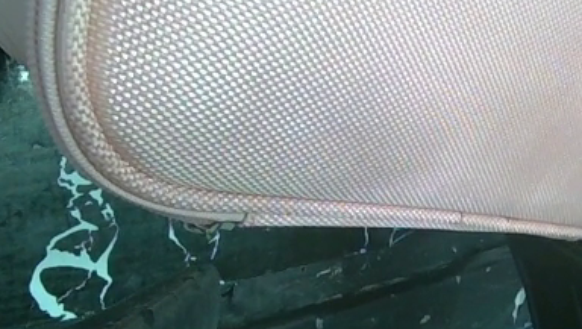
Q: the camera and the spot at pixel (370, 161) less than 70 mm apart? (yes/no)
A: No.
Q: For the spot at pixel (452, 190) and the spot at pixel (149, 299), how much farther from the camera is the first (millimeters)?
A: ~49 mm.
Q: Between the spot at pixel (452, 190) and the spot at pixel (149, 299), what's the distance (millimeters)?
A: ~86 mm.
Q: What is the true 3D distance from the spot at pixel (135, 61) to the spot at pixel (370, 161) (millimeters)?
A: ~58 mm.
Q: How much distance separates the camera from the spot at pixel (99, 100) (millimeters)?
A: ~119 mm.
Q: how far between the spot at pixel (99, 100) and the spot at pixel (262, 99)
Measure in millimeters.
A: ~30 mm.
Q: I want to know how far the spot at pixel (253, 6) is from the camera. Measure in millimeters.
A: ~125 mm.
